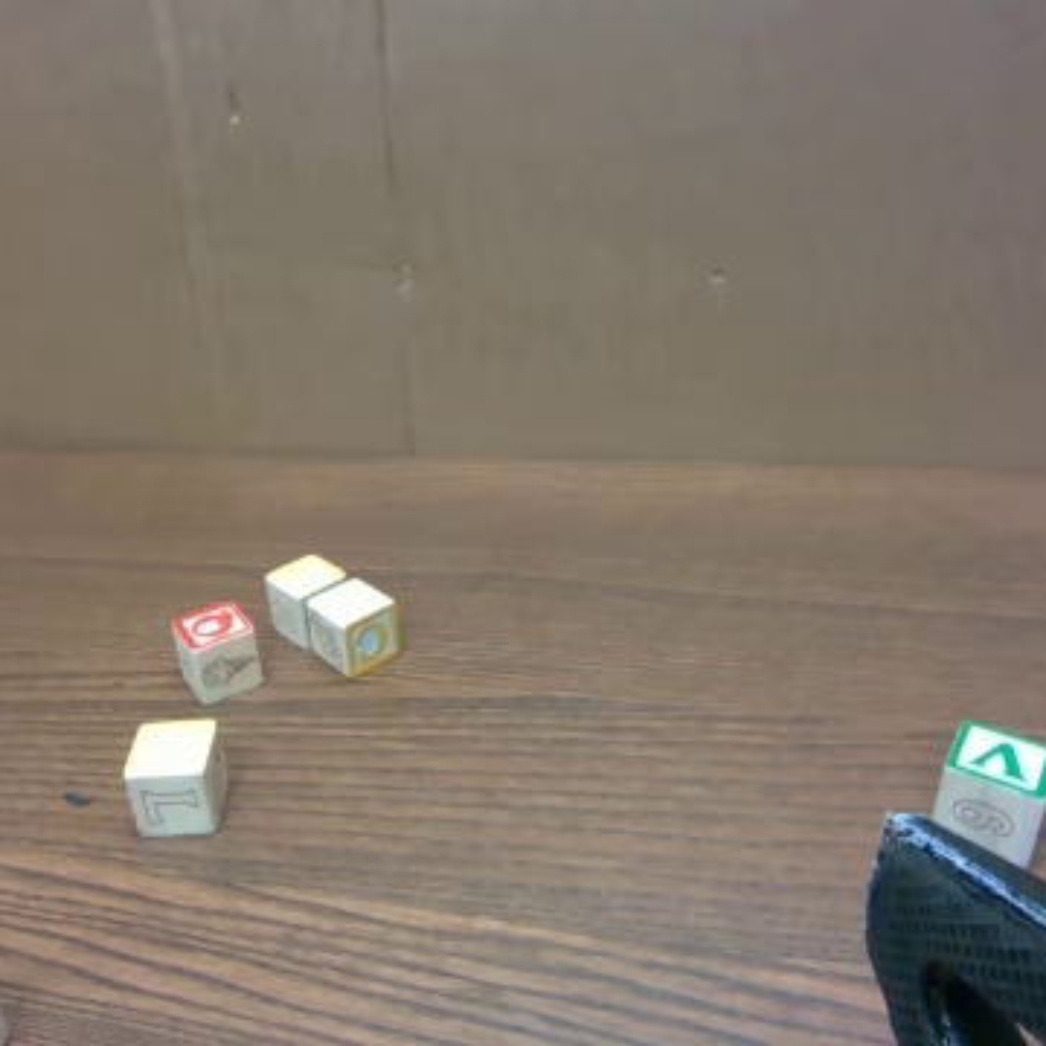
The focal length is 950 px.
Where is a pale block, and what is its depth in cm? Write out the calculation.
Location: (219, 643)
Endpoints: (204, 607), (232, 693)
Span in pixels = √((232 − 204)² + (693 − 607)²) = 90 px
Actual span ≈ 4.1 cm
Depth = focal length × actual span ÷ span in pixels = 950 × 4.1 ÷ 90 = 43.3 cm
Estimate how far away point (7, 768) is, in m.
0.395
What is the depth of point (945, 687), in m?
0.394
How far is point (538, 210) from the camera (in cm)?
56.7
